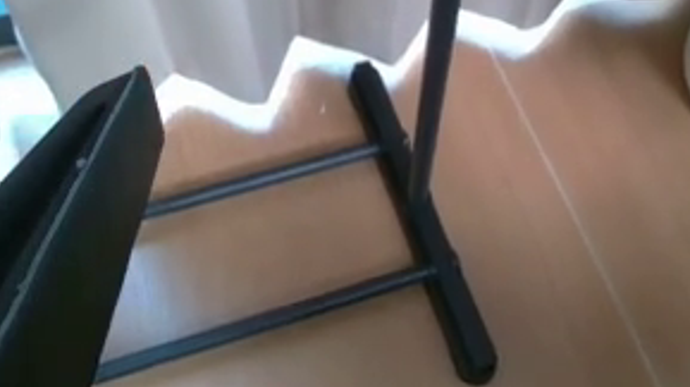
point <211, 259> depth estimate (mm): 883
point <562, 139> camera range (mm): 959
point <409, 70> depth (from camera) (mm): 1004
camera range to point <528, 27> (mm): 999
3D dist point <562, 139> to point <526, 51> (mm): 142
